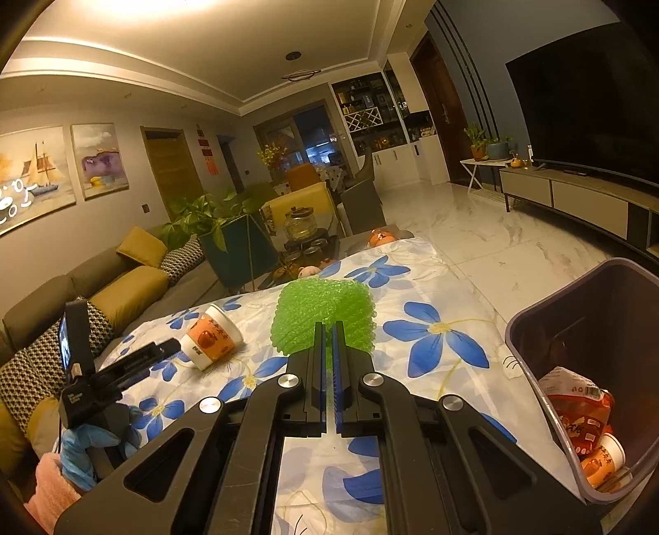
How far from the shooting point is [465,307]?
22.9 centimetres

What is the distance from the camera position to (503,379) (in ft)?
0.466

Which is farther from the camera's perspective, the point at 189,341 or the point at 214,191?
the point at 214,191

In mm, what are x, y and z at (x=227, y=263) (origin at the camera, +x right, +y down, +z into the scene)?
(-233, -16, 562)

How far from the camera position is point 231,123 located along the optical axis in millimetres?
4082

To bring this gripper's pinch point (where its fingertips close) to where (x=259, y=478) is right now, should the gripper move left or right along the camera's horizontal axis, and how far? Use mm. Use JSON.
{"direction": "left", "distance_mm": 17}

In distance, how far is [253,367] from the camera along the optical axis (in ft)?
0.872

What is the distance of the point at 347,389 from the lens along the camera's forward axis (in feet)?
0.250

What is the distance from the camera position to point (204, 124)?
10.950 ft

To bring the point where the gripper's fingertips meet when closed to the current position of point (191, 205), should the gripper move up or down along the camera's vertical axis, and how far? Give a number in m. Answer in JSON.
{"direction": "up", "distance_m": 0.181}

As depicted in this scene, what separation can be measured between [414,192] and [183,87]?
360.6 cm

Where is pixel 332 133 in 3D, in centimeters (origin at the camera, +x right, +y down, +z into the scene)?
(8.1, -253.7, 425.3)

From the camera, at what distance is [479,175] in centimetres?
248.6

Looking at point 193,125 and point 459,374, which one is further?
point 193,125

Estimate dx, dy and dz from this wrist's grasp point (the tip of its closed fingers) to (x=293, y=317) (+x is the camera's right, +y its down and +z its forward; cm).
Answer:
(-2.2, -0.8, 2.0)

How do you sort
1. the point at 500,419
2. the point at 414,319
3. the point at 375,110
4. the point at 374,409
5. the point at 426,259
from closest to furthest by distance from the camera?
the point at 374,409
the point at 500,419
the point at 414,319
the point at 426,259
the point at 375,110

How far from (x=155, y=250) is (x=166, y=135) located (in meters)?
1.922

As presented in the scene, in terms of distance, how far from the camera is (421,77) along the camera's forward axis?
2.930 meters

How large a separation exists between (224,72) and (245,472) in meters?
3.842

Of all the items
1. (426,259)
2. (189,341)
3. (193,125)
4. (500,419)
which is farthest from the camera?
(193,125)

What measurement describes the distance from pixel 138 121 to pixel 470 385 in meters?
3.316

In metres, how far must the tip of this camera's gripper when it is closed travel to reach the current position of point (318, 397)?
0.054

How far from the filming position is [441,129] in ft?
10.651

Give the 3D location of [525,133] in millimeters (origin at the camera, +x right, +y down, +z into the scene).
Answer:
(1691, -1176, 1448)

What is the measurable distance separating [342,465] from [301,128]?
5.037 metres

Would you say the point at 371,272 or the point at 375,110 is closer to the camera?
the point at 371,272

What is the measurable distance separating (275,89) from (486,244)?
4.326 m
